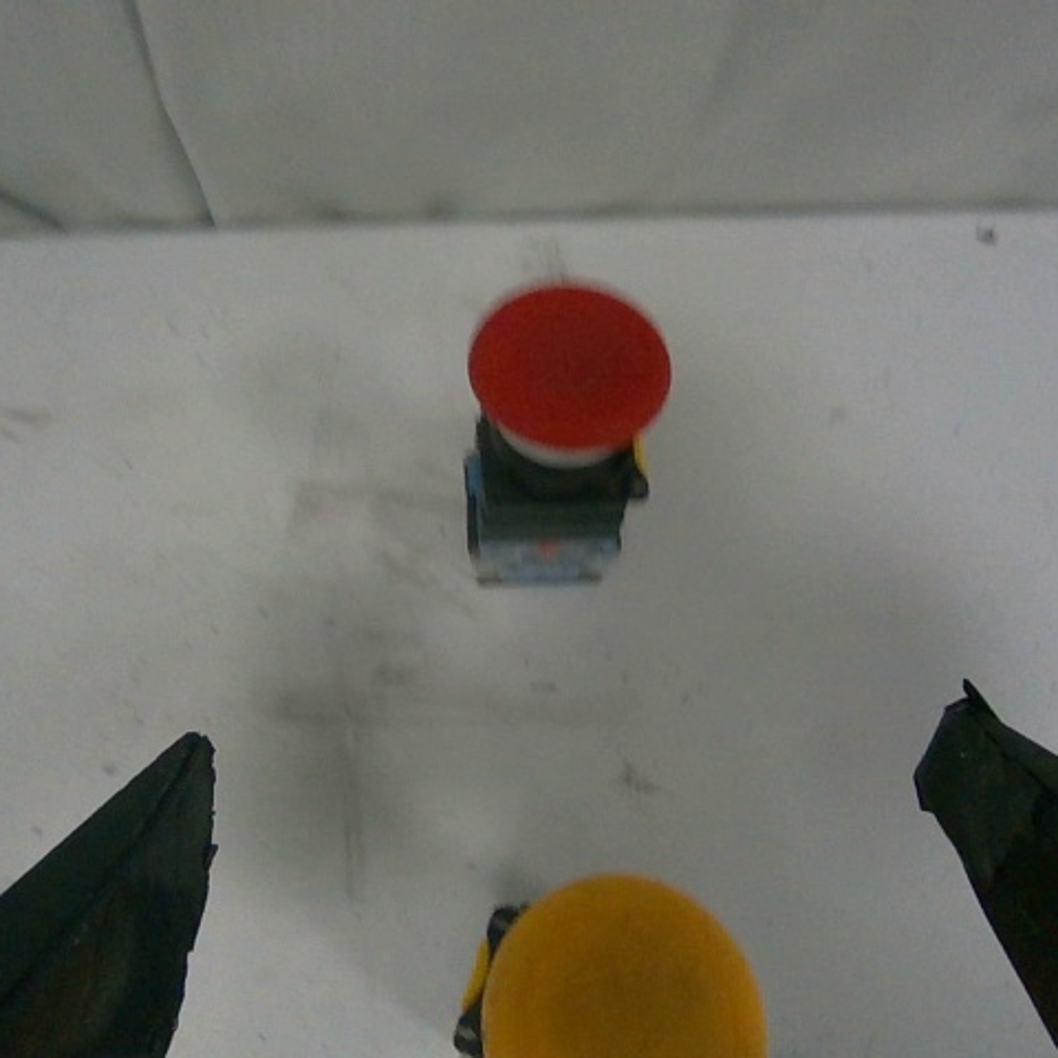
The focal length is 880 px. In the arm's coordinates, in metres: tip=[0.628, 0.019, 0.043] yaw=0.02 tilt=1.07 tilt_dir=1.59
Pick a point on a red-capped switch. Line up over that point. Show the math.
Red-capped switch: pixel (567, 441)
Spot straight below the gripper: (496, 892)
Gap right in the image ≈ 0.009 m
Gap up in the image ≈ 0.065 m
Image right, in the arm's axes = (cos(yaw), sin(yaw)) = (cos(0.02), sin(0.02)) = (1.000, 0.020)
Image up, in the arm's axes = (-sin(yaw), cos(yaw)) = (-0.020, 1.000)
Move = gap right × image right + gap up × image up = 0.009 × (1.000, 0.020) + 0.065 × (-0.020, 1.000) = (0.008, 0.065) m
New position = tip + move = (0.628, 0.019) + (0.008, 0.065) = (0.636, 0.084) m
Length of the move = √(0.008² + 0.065²) = 0.065 m
Already lined up (within 0.02 m)? 0.065 ≥ 0.02, so no
